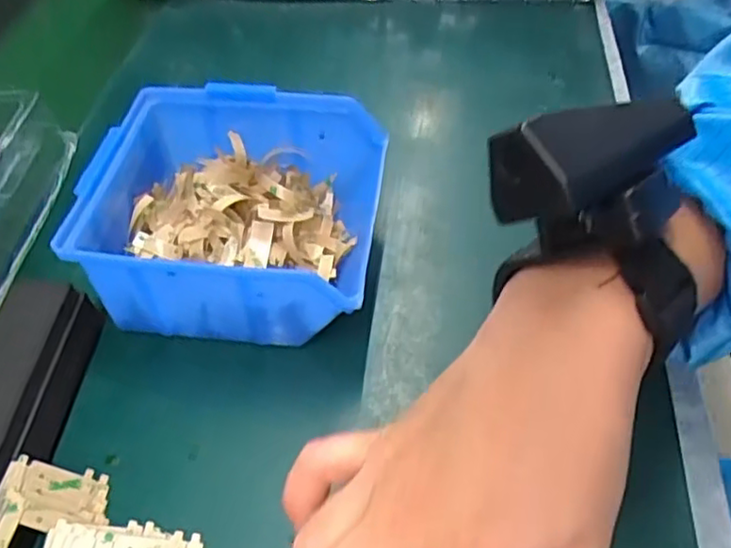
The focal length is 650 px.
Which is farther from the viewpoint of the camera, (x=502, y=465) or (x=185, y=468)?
(x=185, y=468)

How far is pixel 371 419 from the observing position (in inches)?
11.83

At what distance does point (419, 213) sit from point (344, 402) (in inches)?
4.88

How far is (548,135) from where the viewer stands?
0.19 meters

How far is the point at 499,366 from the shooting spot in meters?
0.21

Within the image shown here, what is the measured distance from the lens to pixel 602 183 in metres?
0.20

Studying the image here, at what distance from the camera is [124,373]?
12.22 inches

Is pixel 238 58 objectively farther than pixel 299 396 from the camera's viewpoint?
Yes

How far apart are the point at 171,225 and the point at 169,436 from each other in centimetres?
10.2

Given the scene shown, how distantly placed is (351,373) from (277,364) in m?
0.04

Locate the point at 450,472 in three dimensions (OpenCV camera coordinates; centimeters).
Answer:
(2.5, 5.9, 19.3)

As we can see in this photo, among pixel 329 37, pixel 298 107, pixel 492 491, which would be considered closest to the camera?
pixel 492 491

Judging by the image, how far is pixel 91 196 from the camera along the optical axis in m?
0.30

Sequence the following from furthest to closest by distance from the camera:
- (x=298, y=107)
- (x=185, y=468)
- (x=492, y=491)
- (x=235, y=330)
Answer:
(x=298, y=107) → (x=235, y=330) → (x=185, y=468) → (x=492, y=491)

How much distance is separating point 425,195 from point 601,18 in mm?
271

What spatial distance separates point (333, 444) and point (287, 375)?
0.09 m

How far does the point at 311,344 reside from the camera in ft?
1.05

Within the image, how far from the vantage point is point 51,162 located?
0.36 m

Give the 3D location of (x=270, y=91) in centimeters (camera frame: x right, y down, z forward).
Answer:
(-4.9, -9.4, 33.8)

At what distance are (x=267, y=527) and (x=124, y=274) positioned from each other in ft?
0.40

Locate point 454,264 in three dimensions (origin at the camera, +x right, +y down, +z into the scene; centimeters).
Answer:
(4.7, -0.5, 34.5)

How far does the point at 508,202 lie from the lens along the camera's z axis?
207 millimetres

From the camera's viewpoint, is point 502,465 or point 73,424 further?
point 73,424
